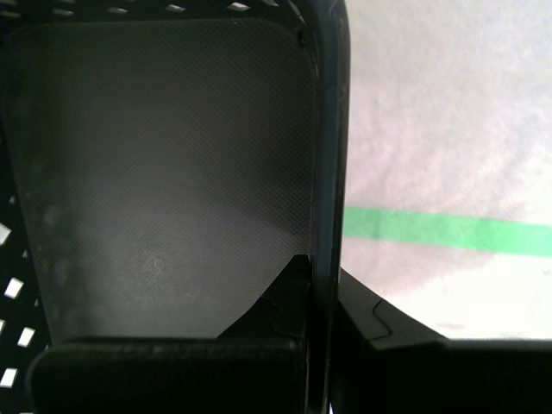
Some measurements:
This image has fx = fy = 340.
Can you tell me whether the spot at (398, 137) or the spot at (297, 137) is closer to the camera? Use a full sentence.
Looking at the spot at (398, 137) and the spot at (297, 137), the camera sits closer to the spot at (297, 137).
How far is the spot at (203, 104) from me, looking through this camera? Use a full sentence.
Along the camera's viewing axis, the spot at (203, 104) is 14.6 cm out.
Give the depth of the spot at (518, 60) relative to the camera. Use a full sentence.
Seen from the camera, the spot at (518, 60) lies at a depth of 17.2 cm.
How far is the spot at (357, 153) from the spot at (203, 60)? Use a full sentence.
The actual distance between the spot at (357, 153) and the spot at (203, 60) is close to 10.0 cm.
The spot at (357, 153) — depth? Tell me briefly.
The spot at (357, 153) is at a depth of 19.6 cm.
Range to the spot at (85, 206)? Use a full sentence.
Measured from the camera, the spot at (85, 206) is 16.8 cm away.
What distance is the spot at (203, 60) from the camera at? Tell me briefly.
The spot at (203, 60) is at a depth of 14.1 cm.
